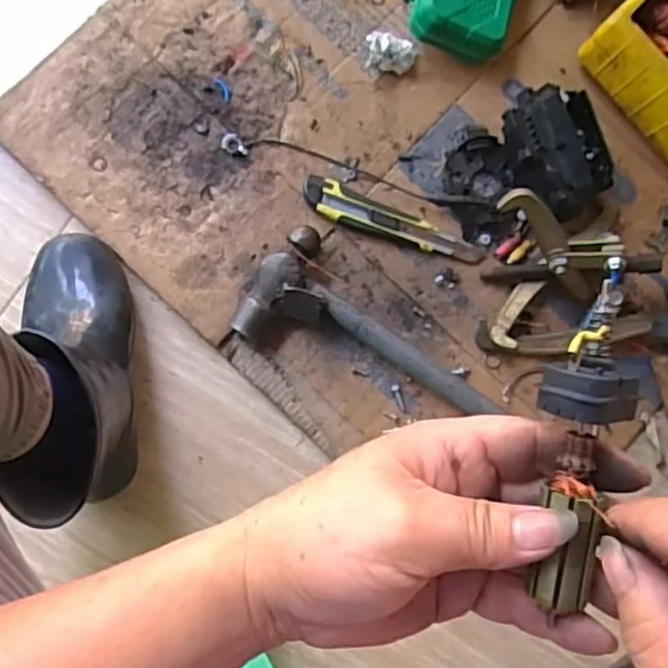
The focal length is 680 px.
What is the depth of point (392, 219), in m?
0.679
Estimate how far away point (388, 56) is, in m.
0.688
